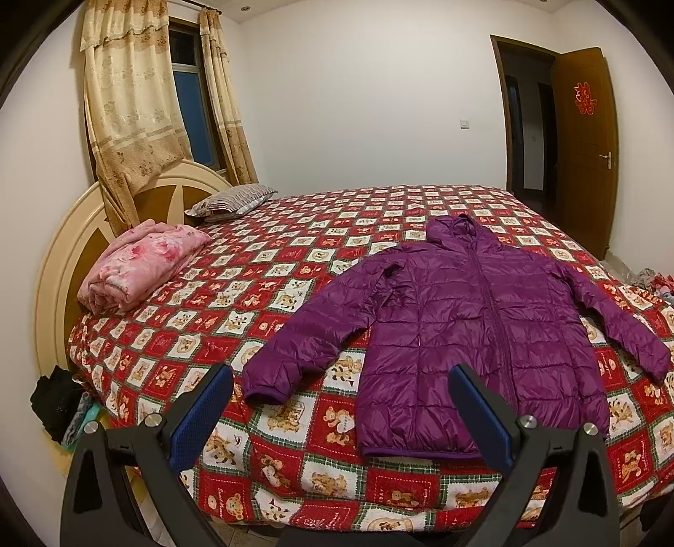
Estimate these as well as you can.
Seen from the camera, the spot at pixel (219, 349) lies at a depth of 46.2 centimeters.
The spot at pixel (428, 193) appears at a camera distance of 129.4 centimeters.
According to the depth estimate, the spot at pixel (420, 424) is 27.8 centimeters from the camera.
